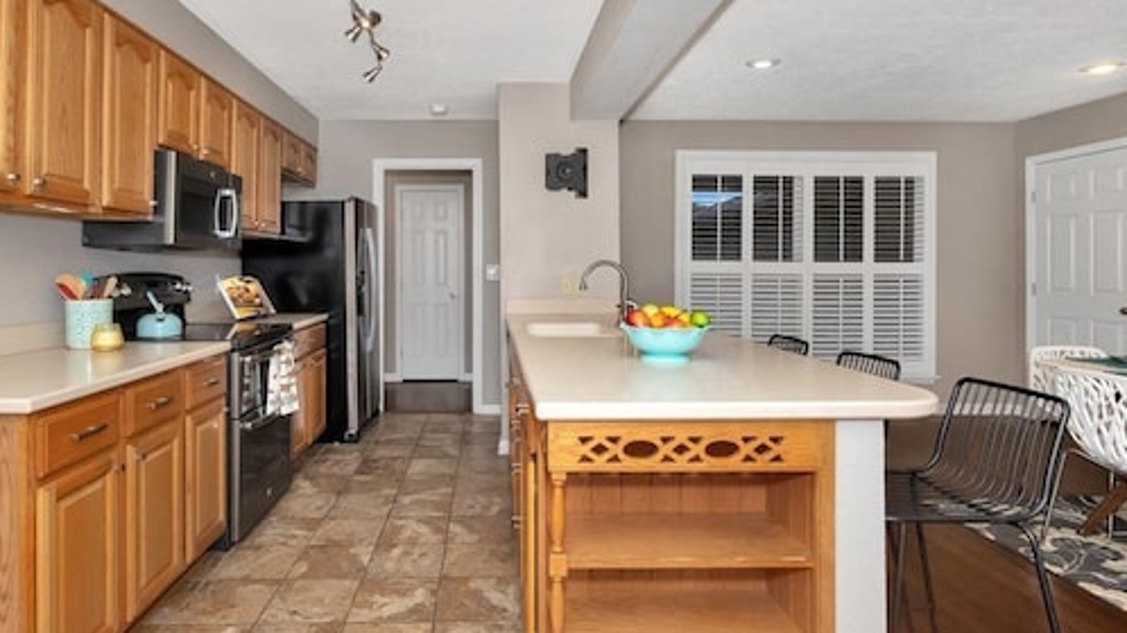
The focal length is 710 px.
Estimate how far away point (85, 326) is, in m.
2.67
